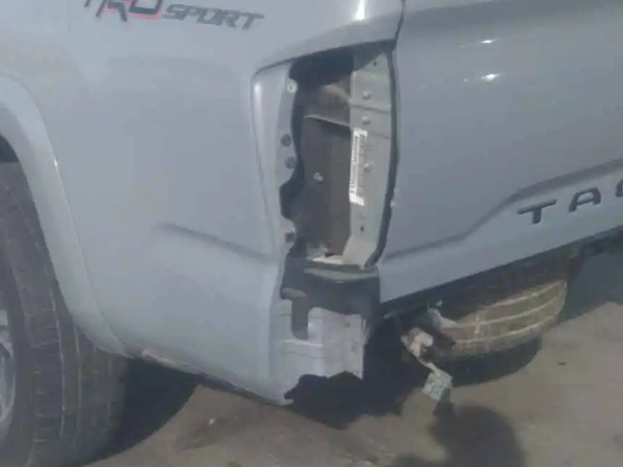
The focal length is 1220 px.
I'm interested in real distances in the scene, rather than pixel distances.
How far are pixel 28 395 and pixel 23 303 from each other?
0.27 m

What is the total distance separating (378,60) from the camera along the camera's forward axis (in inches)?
101

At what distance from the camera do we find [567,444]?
403 cm

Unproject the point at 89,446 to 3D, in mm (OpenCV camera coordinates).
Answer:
(-654, 627, 3610)

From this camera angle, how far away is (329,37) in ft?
8.16

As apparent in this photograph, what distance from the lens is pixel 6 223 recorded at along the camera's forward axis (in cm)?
339

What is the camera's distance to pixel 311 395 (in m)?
4.26

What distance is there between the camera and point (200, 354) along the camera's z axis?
114 inches

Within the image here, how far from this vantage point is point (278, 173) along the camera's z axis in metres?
2.60

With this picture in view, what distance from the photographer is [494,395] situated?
435 cm

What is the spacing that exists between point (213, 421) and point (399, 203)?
5.55ft

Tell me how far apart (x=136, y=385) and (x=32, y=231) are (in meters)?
0.97

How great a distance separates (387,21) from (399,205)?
16.3 inches

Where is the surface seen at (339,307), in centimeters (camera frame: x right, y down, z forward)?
(6, 16, 263)

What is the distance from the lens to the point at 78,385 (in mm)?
3432

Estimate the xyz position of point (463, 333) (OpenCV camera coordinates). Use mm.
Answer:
(390, 257, 3232)
